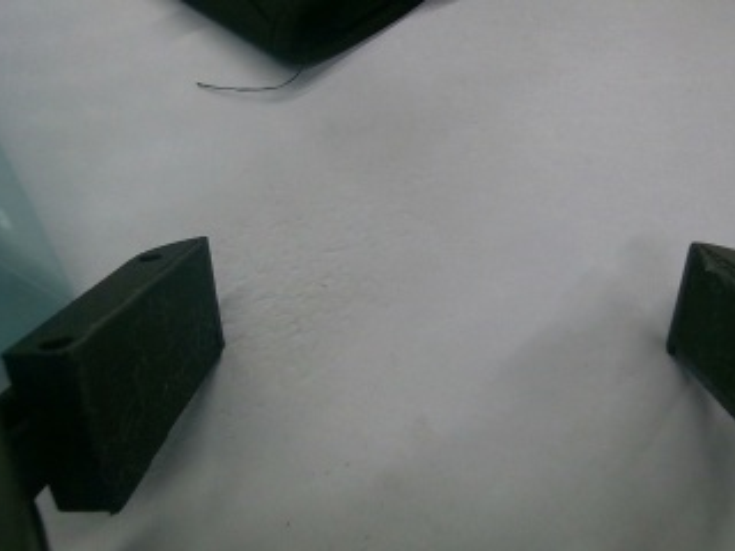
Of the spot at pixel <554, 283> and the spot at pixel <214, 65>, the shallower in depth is the spot at pixel <554, 283>.
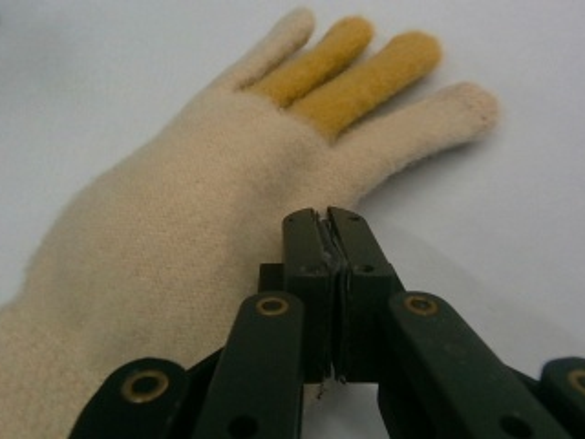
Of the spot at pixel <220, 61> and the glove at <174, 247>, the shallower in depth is the glove at <174, 247>.
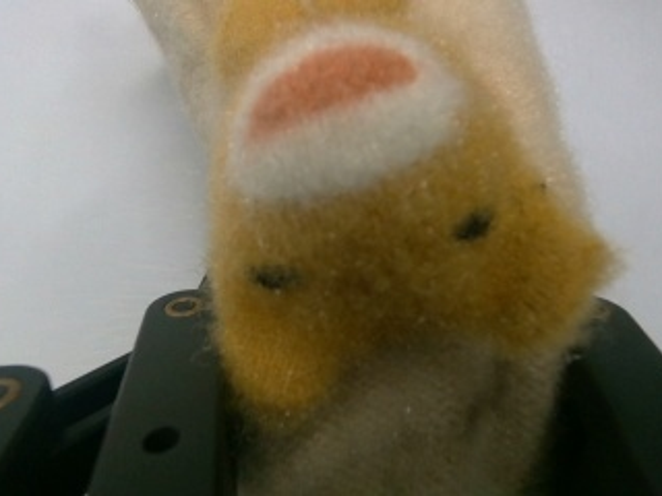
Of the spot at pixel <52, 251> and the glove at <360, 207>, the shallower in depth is the glove at <360, 207>.
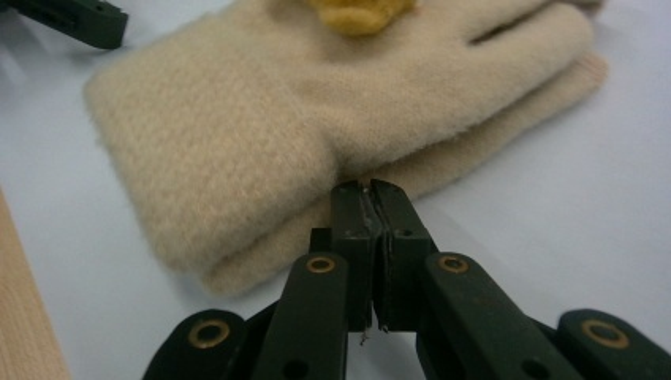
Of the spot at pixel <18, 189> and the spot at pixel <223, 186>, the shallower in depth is the spot at pixel <223, 186>.
